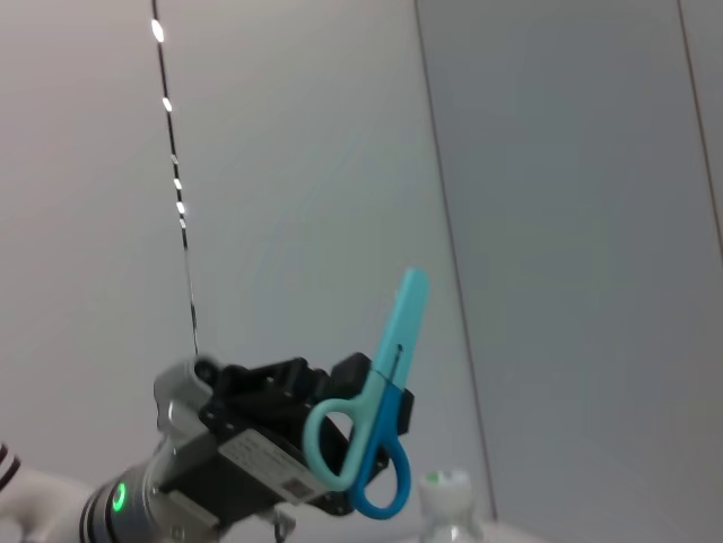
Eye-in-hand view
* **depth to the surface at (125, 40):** 84.0 centimetres
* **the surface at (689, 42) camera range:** 54.9 centimetres
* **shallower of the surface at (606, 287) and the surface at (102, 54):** the surface at (606, 287)
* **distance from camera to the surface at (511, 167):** 79.0 centimetres
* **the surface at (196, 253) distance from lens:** 83.7 centimetres
